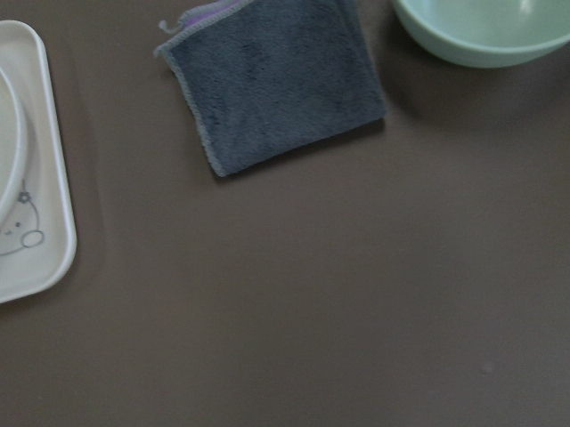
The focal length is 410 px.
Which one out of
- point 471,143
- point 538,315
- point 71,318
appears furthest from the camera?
point 71,318

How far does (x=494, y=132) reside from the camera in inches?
10.22

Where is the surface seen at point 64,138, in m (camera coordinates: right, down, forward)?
(-0.168, -0.056, 0.311)

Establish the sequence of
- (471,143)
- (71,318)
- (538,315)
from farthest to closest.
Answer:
(71,318) > (471,143) > (538,315)

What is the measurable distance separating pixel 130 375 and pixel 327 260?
0.15 meters

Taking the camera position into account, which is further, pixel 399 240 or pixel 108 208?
pixel 108 208

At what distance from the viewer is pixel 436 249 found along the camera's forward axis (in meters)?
0.25

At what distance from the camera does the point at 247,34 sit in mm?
292

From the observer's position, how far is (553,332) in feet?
0.78

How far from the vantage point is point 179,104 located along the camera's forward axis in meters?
0.30

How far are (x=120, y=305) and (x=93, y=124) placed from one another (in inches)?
5.33

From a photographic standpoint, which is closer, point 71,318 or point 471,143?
point 471,143

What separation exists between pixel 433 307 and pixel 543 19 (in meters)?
0.20

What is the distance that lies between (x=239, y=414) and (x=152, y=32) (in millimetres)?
278

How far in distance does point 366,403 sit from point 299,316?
0.06 m

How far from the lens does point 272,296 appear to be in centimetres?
26.6

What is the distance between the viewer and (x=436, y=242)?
0.26 m

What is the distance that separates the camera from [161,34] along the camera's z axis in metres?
0.31

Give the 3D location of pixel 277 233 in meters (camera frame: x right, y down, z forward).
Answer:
(-0.006, 0.014, 0.272)

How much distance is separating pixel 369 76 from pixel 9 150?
27.6 cm

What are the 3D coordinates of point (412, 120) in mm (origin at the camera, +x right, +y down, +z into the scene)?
(83, -60, 271)

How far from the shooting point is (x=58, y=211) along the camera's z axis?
301 millimetres
